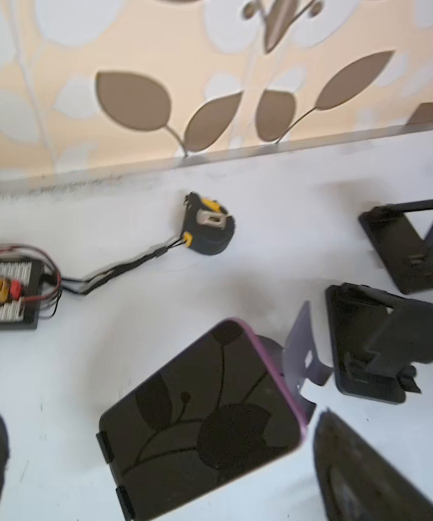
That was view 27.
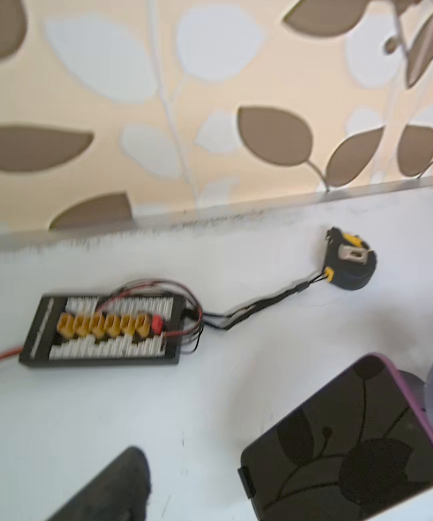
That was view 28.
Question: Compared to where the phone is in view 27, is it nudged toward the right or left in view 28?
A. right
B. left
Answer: A. right

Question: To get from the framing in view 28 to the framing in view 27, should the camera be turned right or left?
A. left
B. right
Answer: B. right

